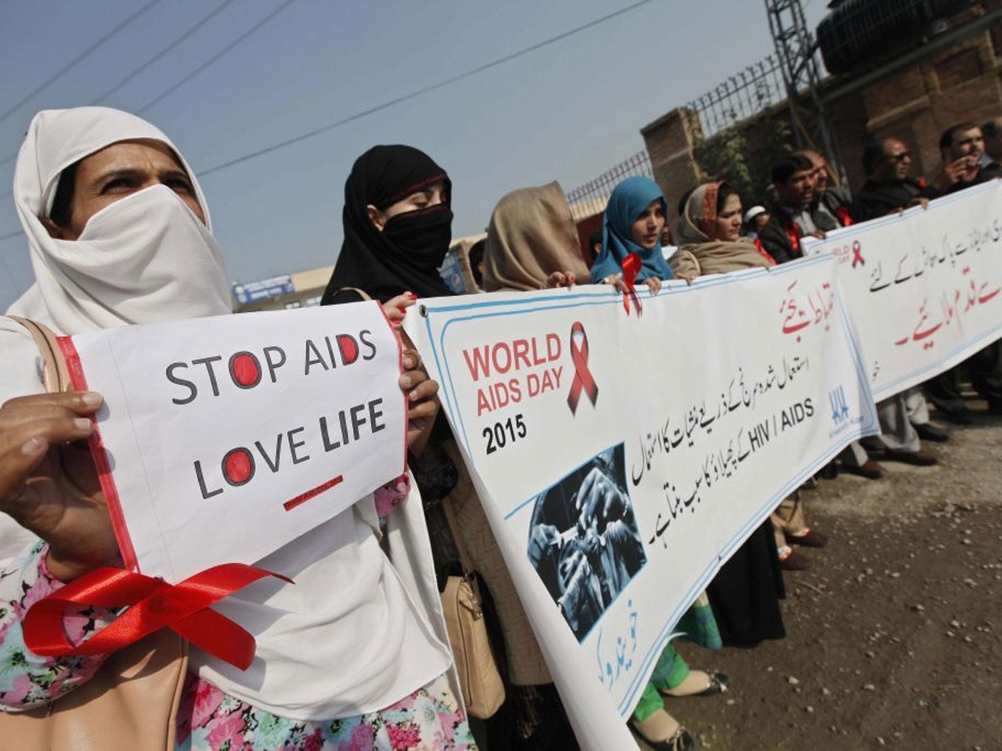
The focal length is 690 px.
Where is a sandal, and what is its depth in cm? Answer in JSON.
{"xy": [710, 690], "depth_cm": 167.5}
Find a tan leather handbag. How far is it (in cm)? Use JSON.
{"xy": [470, 634], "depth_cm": 102.3}
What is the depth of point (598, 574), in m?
1.178
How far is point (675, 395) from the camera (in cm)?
150.9
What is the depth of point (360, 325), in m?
0.858
